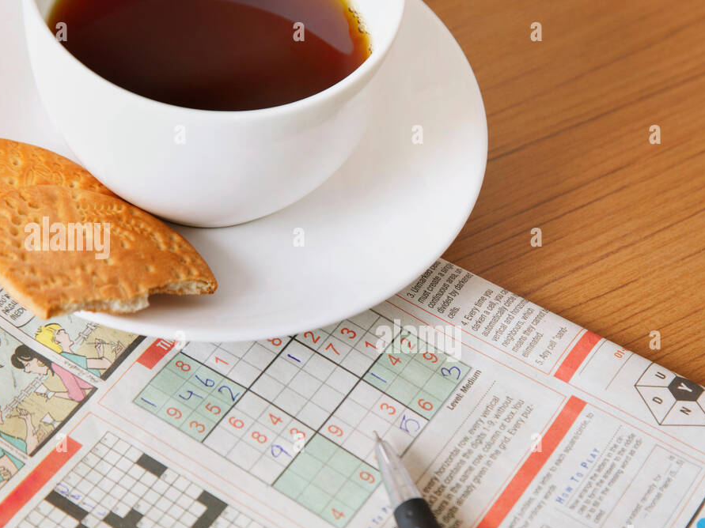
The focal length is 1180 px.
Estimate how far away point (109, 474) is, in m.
0.290
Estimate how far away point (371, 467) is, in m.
0.297
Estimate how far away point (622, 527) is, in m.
0.293
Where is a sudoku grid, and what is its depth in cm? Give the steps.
Pixel: (308, 406)
Endpoints: (141, 406), (456, 388)
Size in the image = sqrt((456 - 141)^2 + (406 - 388)^2) = 316 px
True size ≈ 8.2 cm
Distance from the camera = focal length * true size / size in the image = 1180 * 8.2 / 316 = 30.6 cm
